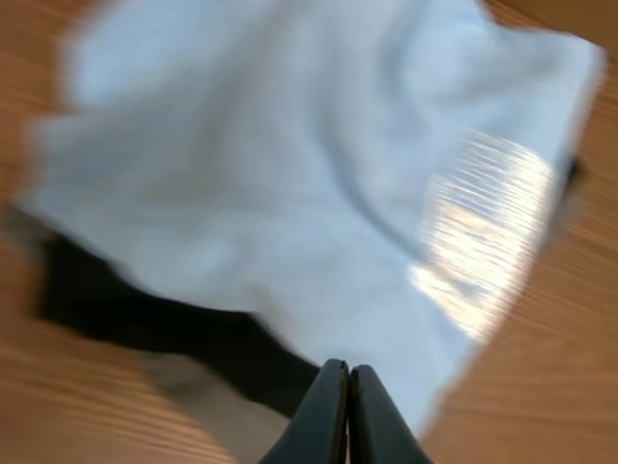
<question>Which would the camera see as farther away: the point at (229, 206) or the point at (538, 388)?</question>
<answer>point at (538, 388)</answer>
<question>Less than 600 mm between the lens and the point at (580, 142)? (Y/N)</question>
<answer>Y</answer>
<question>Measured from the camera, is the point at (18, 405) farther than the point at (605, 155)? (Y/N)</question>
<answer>N</answer>
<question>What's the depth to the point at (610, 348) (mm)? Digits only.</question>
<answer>347</answer>
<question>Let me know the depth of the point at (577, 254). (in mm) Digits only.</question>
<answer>345</answer>
